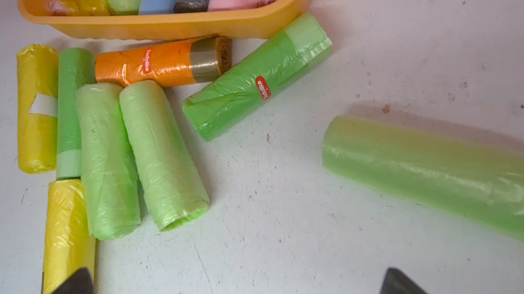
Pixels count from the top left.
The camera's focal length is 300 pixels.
from the fingertips, is the orange-yellow storage box at (145, 29) under 10 cm away
Answer: no
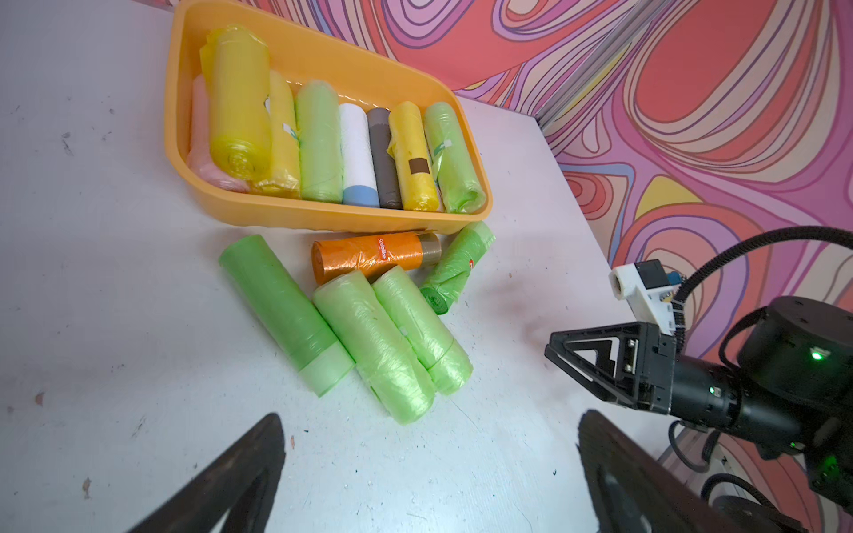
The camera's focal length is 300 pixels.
from the fingertips, is the orange-yellow storage box at (323, 216) under 19 cm away
Answer: no
